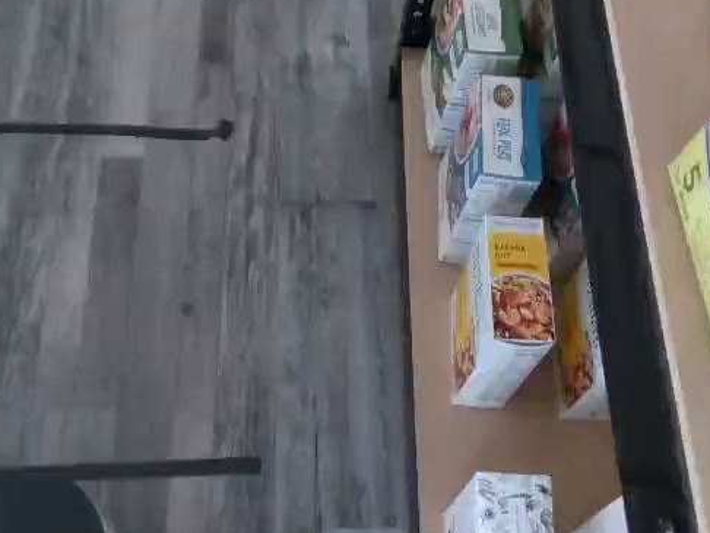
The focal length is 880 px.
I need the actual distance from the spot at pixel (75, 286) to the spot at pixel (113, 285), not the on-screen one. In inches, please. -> approx. 2 inches
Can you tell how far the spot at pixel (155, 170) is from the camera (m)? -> approx. 1.13 metres
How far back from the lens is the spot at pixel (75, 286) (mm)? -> approx. 1056 millimetres
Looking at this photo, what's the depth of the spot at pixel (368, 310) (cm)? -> approx. 106 centimetres
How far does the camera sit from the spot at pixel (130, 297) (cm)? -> approx. 106 centimetres
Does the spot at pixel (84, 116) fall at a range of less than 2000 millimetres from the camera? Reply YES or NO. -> YES
